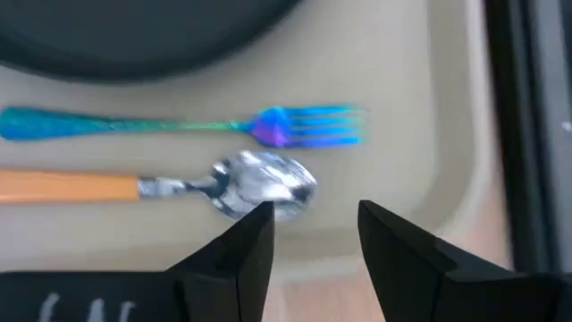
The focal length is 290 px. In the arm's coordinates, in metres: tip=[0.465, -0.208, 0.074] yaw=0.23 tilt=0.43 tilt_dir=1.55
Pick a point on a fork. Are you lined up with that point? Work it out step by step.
Fork: at (180, 127)
Going straight down, the gripper lands at: (292, 199)
Gap right in the image ≈ -0.067 m
Gap up in the image ≈ 0.042 m
Image right, in the arm's axes = (cos(yaw), sin(yaw)) = (cos(0.23), sin(0.23)) = (0.974, 0.228)
Image up, in the arm's axes = (-sin(yaw), cos(yaw)) = (-0.228, 0.974)
Move = gap right × image right + gap up × image up = -0.067 × (0.974, 0.228) + 0.042 × (-0.228, 0.974) = (-0.075, 0.026) m
New position = tip + move = (0.465, -0.208) + (-0.075, 0.026) = (0.390, -0.182) m
Length of the move = √((-0.075)² + 0.026²) = 0.079 m
Lined up (within 0.02 m)? 0.079 ≥ 0.02, so no
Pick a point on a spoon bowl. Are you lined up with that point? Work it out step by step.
Spoon bowl: at (264, 186)
Going straight down, the gripper lands at: (292, 199)
Gap right in the image ≈ -0.018 m
Gap up in the image ≈ 0.008 m
Image right, in the arm's axes = (cos(yaw), sin(yaw)) = (cos(0.23), sin(0.23)) = (0.974, 0.228)
Image up, in the arm's axes = (-sin(yaw), cos(yaw)) = (-0.228, 0.974)
Move = gap right × image right + gap up × image up = -0.018 × (0.974, 0.228) + 0.008 × (-0.228, 0.974) = (-0.019, 0.004) m
New position = tip + move = (0.465, -0.208) + (-0.019, 0.004) = (0.446, -0.204) m
Length of the move = √((-0.019)² + 0.004²) = 0.019 m
Lined up (within 0.02 m)? 0.019 < 0.02, so yes
